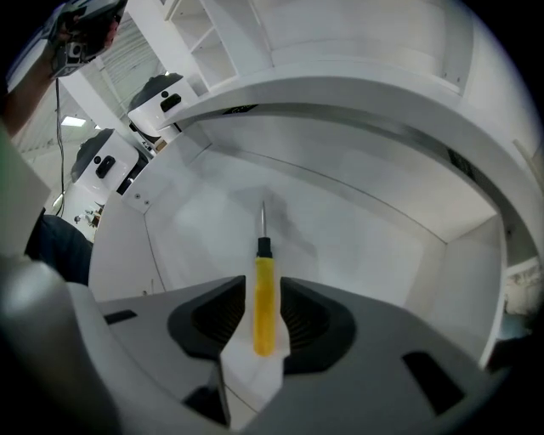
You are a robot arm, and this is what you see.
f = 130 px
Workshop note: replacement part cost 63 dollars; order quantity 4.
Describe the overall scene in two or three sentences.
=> A gripper with black, ridged fingertips holds a yellow-handled tool inside or over a white, open-topped compartment. White shelving rises behind it, and white devices with black parts stand in the background on the left. The wide-angle view has dark corners.
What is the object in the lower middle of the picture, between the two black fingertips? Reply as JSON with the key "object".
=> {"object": "screwdriver"}
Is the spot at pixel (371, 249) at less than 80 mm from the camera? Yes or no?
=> No.
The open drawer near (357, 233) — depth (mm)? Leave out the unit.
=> 125
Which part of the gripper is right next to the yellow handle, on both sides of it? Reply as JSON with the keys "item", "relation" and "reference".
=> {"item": "black ridged fingertips", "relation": "next to", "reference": "yellow handle"}
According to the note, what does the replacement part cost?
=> 63 dollars
